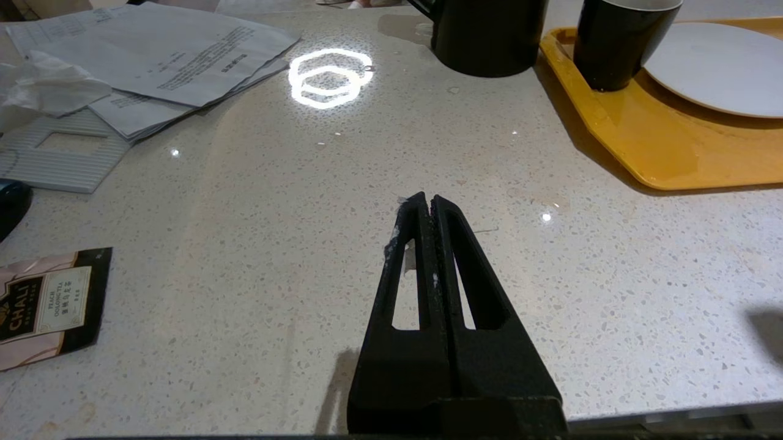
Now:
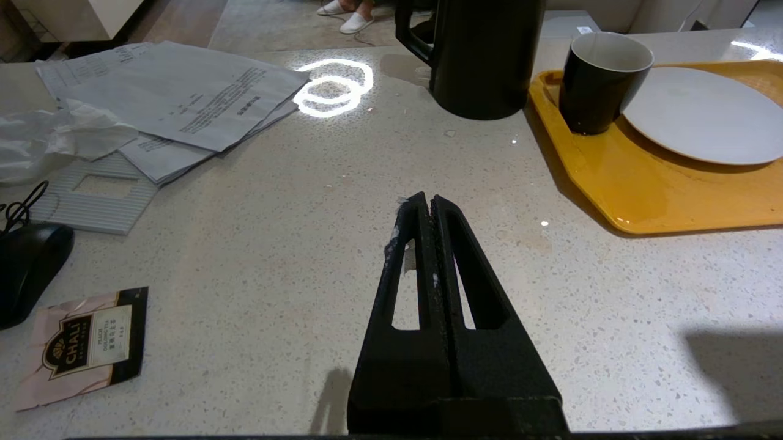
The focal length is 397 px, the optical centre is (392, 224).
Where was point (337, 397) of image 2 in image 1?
[325, 368]
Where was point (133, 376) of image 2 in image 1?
[88, 344]
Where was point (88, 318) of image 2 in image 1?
[38, 279]
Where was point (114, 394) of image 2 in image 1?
[64, 364]
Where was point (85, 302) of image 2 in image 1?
[37, 263]
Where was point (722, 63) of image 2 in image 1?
[751, 20]
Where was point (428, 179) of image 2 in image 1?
[430, 135]
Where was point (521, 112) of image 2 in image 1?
[531, 70]
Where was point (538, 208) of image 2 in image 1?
[553, 165]
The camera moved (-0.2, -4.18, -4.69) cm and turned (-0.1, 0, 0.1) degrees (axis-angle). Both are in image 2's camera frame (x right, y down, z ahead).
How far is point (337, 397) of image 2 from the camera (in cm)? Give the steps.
In image 1: (325, 368)
Lens distortion: small
With the camera's turn undone = (325, 368) rotated by (0.1, 0, -0.1) degrees = (325, 367)
Disparity in y = 367 - 397 = -30 px
Pixels from centre = 367 - 224 = 143 px
Depth = (focal length × move down - pixels from centre × move ahead) / disparity = (397 × (-4.18) - 143 × (-4.69)) / (-30) = (-1659.46 - (-670.67)) / (-30) = -988.79 / (-30) = 33.0 cm
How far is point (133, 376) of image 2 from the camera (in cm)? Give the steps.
In image 1: (88, 344)
Lens distortion: small
With the camera's turn undone = (88, 344) rotated by (0.1, 0, -0.1) degrees = (88, 344)
Disparity in x = 88 - 133 = -45 px
Pixels from centre = 88 - 392 = -304 px
Depth = (focal length × move right - pixels from centre × move ahead) / disparity = (397 × (-0.2) - (-304) × (-4.69)) / (-45) = (-79.4 - 1425.76) / (-45) = -1505.16 / (-45) = 33.4 cm
